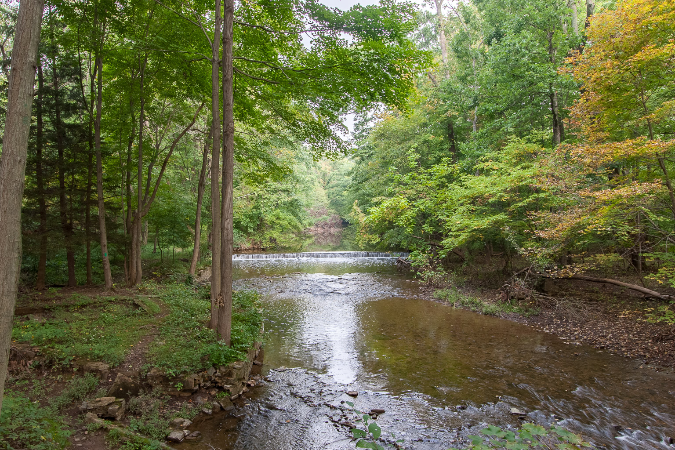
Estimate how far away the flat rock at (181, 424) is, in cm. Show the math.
Opposite edges: (170, 424), (191, 422)
Actual size: about 28.7 cm
Size in the image = sqrt((191 - 170)^2 + (424 - 422)^2) = 21 px
Focal length: about 320 px
Depth = focal length * actual size / size in the image = 320 * 28.7 / 21 = 437.3 cm
